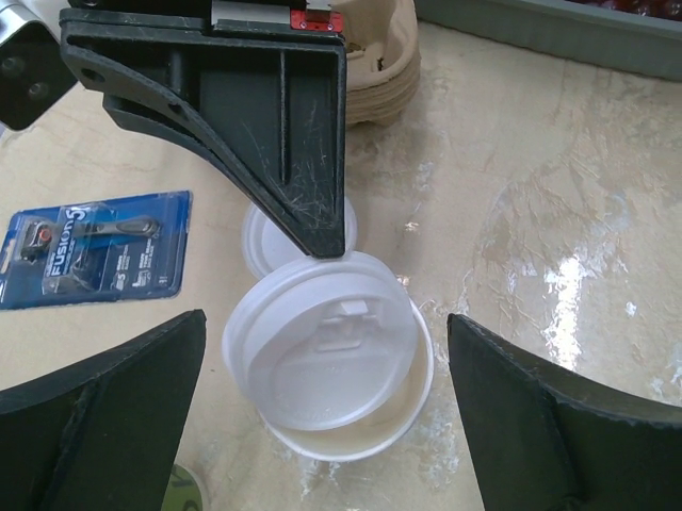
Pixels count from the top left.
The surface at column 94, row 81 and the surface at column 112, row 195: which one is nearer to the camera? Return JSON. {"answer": "surface at column 94, row 81"}
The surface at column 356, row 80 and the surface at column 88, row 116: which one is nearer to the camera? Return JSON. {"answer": "surface at column 356, row 80"}
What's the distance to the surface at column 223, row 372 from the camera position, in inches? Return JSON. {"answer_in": 12.5}
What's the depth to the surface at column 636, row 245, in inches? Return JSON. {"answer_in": 11.6}
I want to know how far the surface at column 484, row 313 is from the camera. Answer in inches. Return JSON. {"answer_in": 11.7}
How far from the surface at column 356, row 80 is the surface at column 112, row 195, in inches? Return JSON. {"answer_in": 10.5}
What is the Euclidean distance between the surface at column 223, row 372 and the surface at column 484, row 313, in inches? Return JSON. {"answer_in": 7.9}
